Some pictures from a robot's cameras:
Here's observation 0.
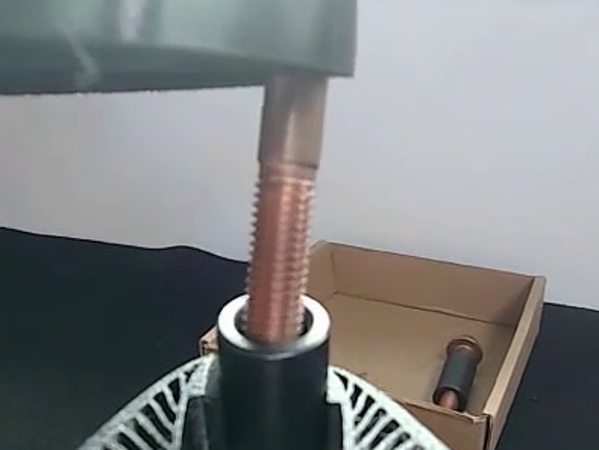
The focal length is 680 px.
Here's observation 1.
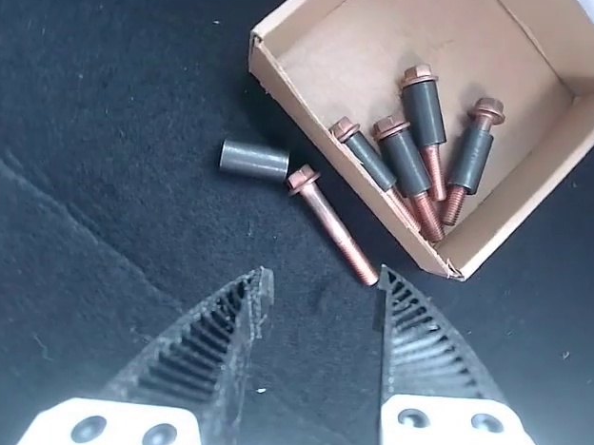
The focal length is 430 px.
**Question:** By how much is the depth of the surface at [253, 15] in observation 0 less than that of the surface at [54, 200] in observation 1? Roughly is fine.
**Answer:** 147 millimeters.

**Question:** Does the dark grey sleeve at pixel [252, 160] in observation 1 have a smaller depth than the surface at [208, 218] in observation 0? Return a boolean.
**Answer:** True

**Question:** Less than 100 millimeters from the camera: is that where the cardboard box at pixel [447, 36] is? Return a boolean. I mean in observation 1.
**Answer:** False

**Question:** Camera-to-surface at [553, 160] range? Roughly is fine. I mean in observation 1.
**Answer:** About 228 millimeters.

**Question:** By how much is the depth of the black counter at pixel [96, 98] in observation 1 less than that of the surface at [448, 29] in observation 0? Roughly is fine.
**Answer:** 210 millimeters.

